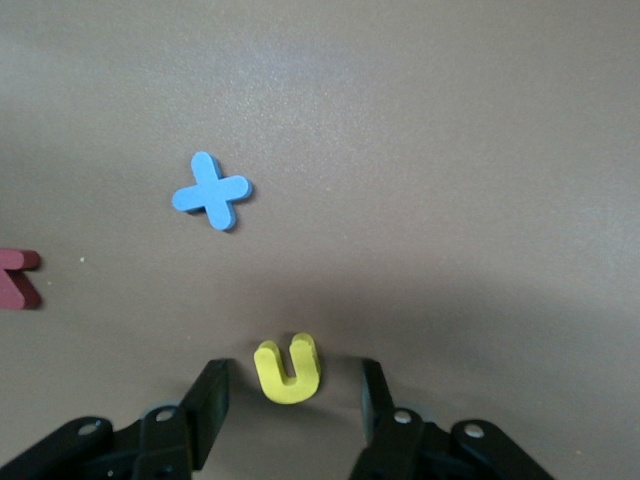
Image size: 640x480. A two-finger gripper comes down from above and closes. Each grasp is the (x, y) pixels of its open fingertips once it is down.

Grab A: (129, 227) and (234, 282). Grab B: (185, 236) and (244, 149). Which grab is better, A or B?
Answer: B

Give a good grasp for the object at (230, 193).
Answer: [[164, 162], [267, 224]]

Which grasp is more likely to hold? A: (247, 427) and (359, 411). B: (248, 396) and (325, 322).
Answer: B

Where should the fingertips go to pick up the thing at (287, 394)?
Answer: [[234, 378], [345, 354]]

